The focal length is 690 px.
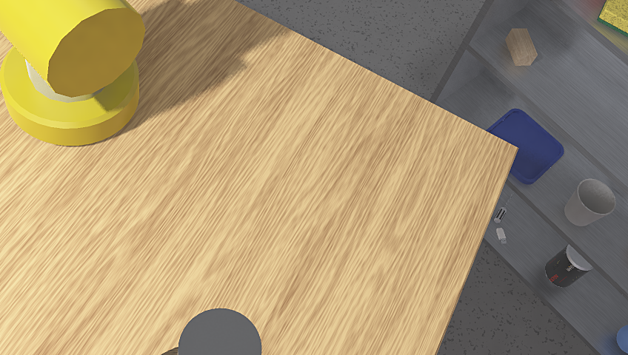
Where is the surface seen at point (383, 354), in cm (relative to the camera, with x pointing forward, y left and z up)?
(57.9, -5.8, -14.8)

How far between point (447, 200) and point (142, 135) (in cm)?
29.5

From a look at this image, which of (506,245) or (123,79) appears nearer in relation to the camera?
(123,79)

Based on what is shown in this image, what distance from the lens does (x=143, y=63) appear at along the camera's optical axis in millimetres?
682

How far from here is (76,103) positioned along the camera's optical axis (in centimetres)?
60.2

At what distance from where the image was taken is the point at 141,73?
675 mm

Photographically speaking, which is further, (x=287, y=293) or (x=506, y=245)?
(x=506, y=245)

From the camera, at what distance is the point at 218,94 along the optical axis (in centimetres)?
68.1

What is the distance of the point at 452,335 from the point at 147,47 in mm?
1091

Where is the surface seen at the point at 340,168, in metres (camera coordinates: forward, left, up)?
(0.665, -0.025, 0.009)

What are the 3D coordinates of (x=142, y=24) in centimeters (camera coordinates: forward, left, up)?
(55.9, 13.8, 12.3)

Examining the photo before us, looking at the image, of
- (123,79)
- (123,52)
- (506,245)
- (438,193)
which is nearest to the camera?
(123,52)

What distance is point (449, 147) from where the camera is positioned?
70.5 cm

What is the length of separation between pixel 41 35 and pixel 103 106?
10.6 cm

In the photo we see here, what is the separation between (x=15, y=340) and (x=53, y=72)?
8.06 inches

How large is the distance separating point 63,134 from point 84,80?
66 mm

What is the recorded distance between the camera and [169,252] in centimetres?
58.7

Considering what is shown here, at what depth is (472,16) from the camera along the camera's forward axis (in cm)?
209.6

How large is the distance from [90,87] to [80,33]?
6.7 cm

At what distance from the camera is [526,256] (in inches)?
66.06

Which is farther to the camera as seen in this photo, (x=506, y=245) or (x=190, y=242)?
(x=506, y=245)

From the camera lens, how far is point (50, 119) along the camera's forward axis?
1.933ft

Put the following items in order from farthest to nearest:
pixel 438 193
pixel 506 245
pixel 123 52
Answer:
pixel 506 245 > pixel 438 193 > pixel 123 52
